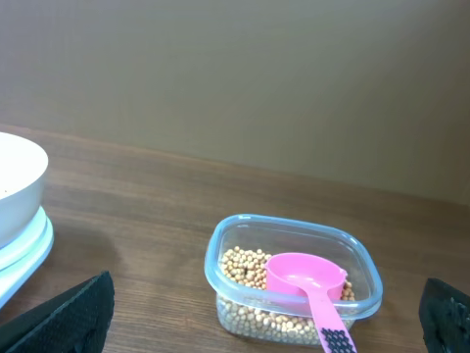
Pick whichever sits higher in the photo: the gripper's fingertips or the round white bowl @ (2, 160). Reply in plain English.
In the photo, the round white bowl @ (2, 160) appears higher than the gripper's fingertips.
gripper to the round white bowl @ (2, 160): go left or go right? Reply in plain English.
Pretty sure it's left.
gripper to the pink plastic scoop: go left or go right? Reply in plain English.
Pretty sure it's right.
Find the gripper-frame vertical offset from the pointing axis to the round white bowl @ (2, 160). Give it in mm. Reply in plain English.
Go 52 mm down.
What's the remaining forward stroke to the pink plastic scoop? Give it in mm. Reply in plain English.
The pink plastic scoop is 182 mm ahead.
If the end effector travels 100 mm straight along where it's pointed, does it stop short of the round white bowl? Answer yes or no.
yes
